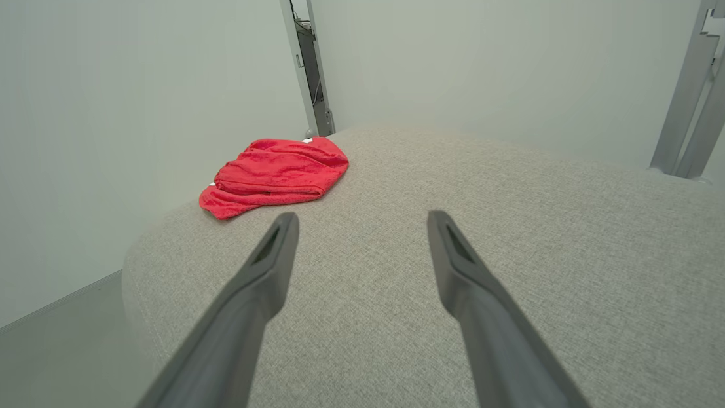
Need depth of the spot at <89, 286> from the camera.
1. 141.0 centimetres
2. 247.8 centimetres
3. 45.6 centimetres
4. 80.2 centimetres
4
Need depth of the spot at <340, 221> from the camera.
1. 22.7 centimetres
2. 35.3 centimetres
2
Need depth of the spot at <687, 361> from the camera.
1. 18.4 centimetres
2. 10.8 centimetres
1
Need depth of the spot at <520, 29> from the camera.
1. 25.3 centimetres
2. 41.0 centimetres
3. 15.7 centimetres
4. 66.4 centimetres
4
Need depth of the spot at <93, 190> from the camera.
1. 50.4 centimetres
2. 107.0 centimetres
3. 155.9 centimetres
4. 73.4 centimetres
4
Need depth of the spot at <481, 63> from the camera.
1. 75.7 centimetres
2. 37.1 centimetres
1
